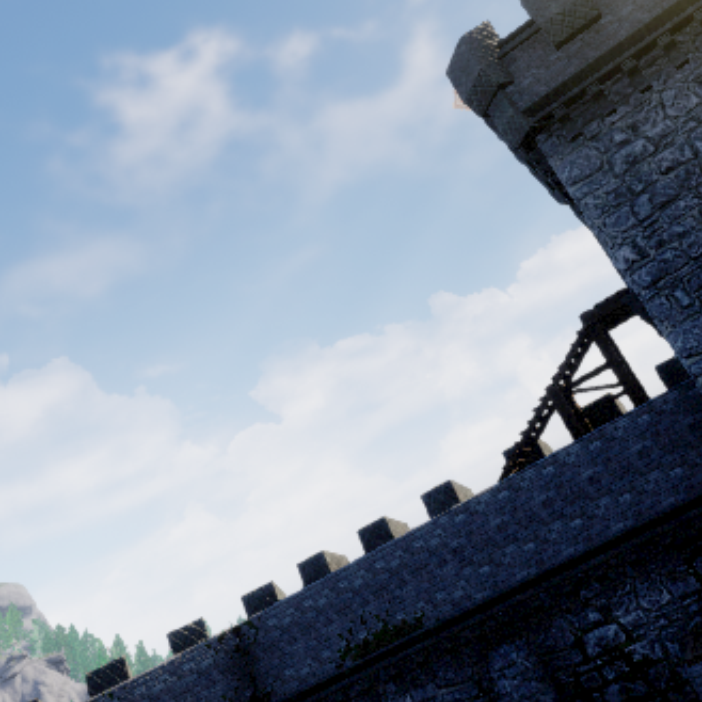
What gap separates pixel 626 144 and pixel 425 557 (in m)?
13.1

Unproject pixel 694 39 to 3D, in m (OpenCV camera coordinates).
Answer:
(8.37, -7.56, 14.95)

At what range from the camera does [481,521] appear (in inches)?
804

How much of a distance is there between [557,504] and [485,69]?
39.3 feet

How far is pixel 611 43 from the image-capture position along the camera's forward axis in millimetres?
15485

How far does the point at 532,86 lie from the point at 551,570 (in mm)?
12992

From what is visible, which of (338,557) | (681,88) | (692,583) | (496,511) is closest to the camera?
(681,88)

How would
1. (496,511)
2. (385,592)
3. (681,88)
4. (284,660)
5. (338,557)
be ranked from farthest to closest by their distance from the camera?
(338,557)
(284,660)
(385,592)
(496,511)
(681,88)

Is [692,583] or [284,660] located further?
[284,660]

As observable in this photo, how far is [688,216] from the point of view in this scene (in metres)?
15.0

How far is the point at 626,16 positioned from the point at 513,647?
17.0 meters

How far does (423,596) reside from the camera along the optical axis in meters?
21.2

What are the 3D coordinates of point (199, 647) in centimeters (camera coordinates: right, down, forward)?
(-465, 912, 2412)

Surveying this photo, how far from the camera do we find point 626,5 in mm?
15333

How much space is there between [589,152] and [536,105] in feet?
5.99

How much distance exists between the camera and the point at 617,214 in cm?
1579

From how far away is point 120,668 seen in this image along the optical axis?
1082 inches

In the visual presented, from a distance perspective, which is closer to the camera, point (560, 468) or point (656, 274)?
point (656, 274)

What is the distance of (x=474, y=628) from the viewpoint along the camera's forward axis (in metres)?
20.5

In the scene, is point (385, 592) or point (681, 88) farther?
point (385, 592)

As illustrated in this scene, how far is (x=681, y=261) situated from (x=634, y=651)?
10.4 meters

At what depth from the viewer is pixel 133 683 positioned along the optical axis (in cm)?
2347

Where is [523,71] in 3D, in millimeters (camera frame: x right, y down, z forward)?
(4545, -7335, 16613)
